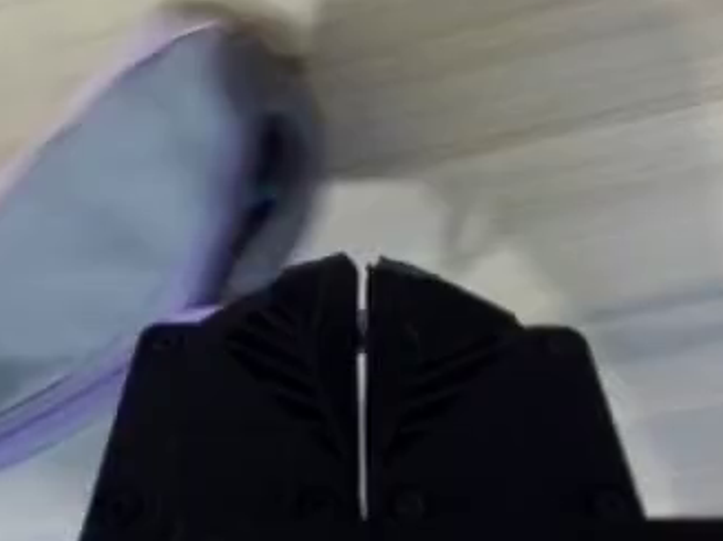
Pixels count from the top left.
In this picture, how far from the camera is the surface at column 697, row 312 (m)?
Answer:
0.340 m
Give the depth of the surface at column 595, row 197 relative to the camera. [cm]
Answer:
31.2 cm
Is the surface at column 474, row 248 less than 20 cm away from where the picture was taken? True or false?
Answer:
false
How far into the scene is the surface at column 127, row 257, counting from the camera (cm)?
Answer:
24.3 cm
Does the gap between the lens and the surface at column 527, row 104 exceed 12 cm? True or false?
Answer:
true
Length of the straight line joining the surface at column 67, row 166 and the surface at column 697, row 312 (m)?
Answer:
0.253 m
